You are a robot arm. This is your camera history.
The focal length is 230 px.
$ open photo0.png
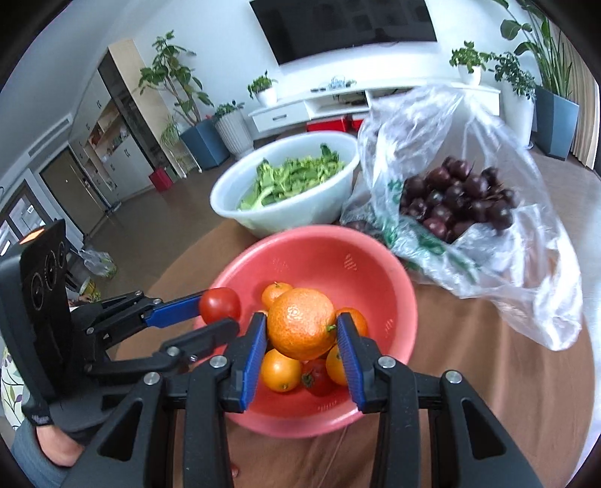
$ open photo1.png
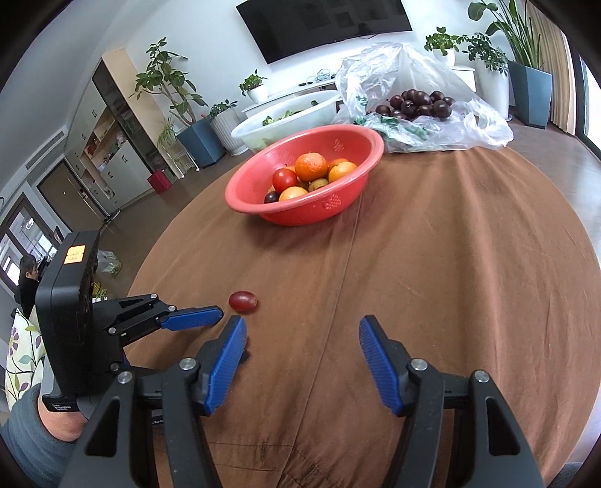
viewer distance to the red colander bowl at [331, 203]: 21.0cm.
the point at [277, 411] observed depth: 13.7cm.
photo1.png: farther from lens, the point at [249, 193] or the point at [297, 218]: The point at [249, 193].
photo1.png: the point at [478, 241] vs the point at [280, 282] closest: The point at [478, 241].
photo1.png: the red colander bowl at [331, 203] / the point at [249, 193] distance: 12.5cm.
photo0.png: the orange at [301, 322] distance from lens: 10.7cm.
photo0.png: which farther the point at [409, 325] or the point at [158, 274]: The point at [158, 274].
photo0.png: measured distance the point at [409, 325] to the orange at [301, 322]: 8.3cm.
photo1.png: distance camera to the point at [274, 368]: 16.1cm.
